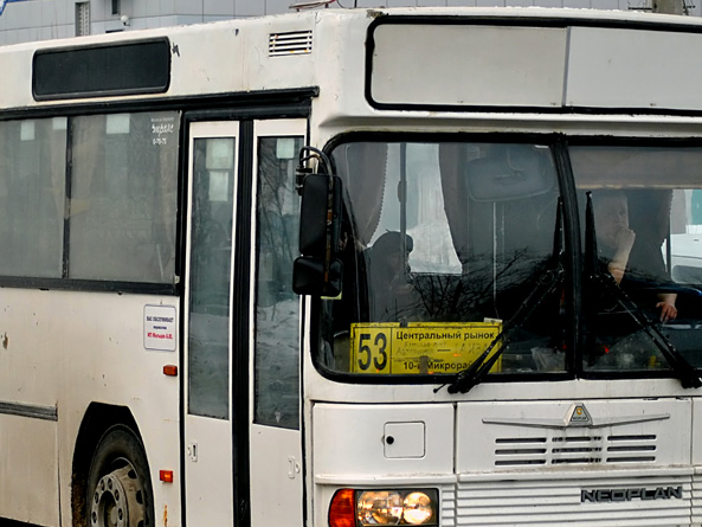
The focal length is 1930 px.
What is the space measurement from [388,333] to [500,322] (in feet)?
1.66

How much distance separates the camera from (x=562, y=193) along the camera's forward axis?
8.54 meters

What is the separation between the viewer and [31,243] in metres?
10.4

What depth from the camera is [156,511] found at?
363 inches

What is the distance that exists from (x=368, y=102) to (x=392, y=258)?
677mm

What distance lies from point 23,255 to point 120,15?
199 ft

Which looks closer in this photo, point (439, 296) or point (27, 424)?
point (439, 296)

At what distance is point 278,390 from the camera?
8442 millimetres

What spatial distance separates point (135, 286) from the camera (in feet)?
31.1

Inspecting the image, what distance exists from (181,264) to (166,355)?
0.45 m

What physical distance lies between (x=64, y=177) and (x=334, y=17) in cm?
241

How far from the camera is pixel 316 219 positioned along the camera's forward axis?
25.9 feet

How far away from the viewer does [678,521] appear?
8.63 metres

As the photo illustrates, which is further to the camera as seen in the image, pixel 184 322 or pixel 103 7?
pixel 103 7

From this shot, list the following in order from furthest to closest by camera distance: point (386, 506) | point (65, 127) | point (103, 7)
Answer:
1. point (103, 7)
2. point (65, 127)
3. point (386, 506)

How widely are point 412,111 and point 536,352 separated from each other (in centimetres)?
117

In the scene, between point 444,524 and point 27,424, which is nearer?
point 444,524

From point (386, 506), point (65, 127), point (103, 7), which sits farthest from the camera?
point (103, 7)

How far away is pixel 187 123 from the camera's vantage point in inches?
363

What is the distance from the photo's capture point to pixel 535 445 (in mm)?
8367

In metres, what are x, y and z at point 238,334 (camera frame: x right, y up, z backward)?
(-0.51, -0.32, -8.70)

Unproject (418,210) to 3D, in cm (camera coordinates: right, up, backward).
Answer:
(29, 23, -828)

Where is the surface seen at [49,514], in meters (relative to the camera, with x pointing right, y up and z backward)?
(-1.60, -1.33, -10.15)
